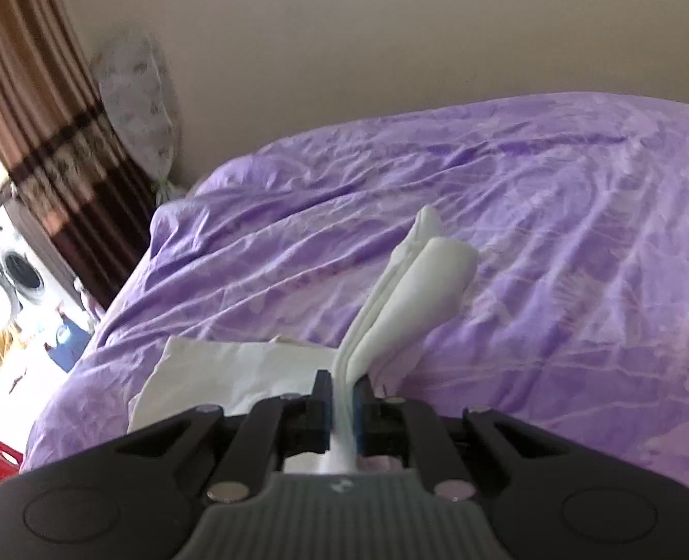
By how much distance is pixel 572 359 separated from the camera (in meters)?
0.324

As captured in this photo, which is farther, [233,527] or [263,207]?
[263,207]

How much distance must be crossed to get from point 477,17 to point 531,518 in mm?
1589

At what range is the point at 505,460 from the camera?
63mm

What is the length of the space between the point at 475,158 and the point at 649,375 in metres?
0.481

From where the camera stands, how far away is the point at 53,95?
44.17 inches

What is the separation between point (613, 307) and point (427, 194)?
34.1cm

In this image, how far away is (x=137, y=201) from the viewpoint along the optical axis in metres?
1.598

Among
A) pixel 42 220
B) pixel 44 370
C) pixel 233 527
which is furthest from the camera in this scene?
pixel 44 370

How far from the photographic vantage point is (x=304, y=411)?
3.85 inches

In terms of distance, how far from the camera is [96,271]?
1.365 metres

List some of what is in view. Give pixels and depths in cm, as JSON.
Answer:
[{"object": "sleeve", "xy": [424, 294], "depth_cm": 14.8}, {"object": "purple sheet", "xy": [577, 252], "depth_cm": 41.3}, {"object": "shirt", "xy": [224, 375], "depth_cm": 42.2}, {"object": "beige wall", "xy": [398, 36], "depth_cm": 127.9}, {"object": "brown striped curtain", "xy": [39, 114], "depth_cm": 104.1}, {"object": "washing machine", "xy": [18, 267], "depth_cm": 161.2}]

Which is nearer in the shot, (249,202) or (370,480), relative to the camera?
(370,480)

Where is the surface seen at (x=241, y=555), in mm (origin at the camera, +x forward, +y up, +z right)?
(41, -37, -14)

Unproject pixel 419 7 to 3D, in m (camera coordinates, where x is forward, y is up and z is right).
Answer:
(1.181, 1.031, 0.281)

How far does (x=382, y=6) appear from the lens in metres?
1.203

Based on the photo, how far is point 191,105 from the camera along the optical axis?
1589mm

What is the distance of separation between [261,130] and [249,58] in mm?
347
